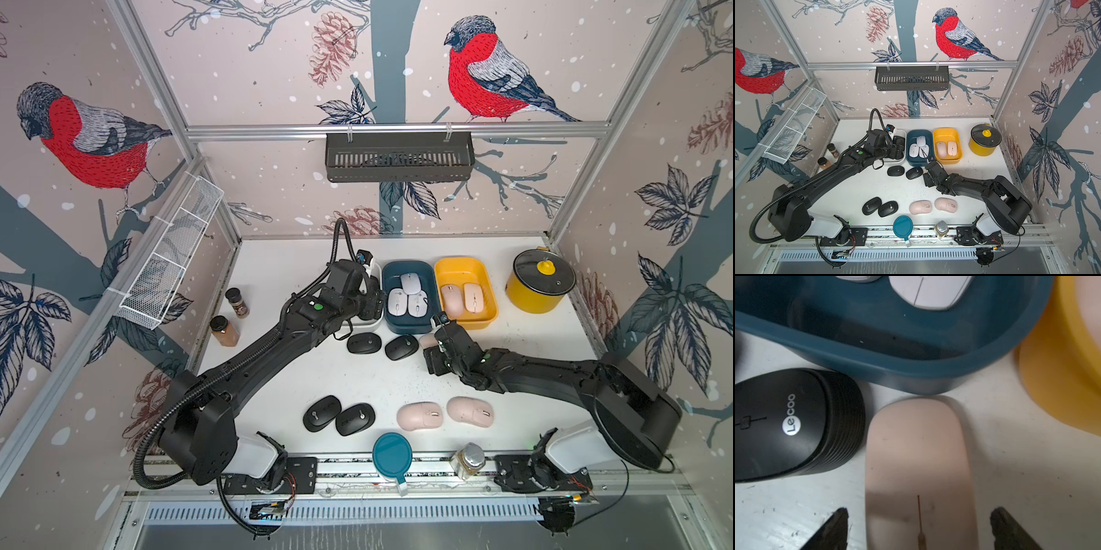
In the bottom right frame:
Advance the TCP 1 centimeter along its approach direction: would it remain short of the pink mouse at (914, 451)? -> Yes
